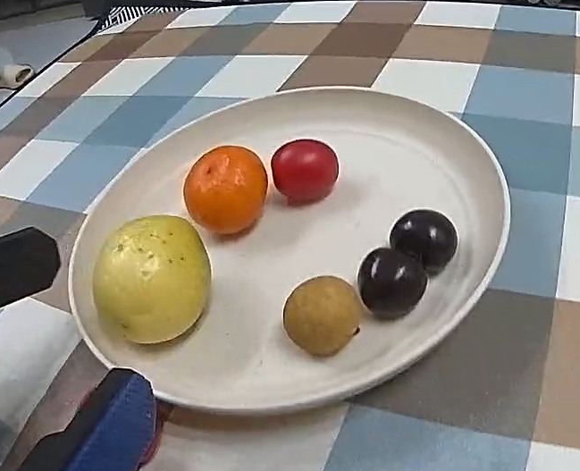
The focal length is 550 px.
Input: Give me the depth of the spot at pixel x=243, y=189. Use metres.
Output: Approximately 0.264 m.
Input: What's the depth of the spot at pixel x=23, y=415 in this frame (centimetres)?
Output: Somewhere near 23.3 cm.
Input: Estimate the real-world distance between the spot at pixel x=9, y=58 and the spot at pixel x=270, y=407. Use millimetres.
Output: Estimated: 3104 mm.
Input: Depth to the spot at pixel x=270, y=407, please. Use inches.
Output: Looks like 7.0 in.
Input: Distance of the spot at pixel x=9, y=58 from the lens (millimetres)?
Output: Looks like 2651 mm.
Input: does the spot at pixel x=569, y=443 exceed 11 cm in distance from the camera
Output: yes
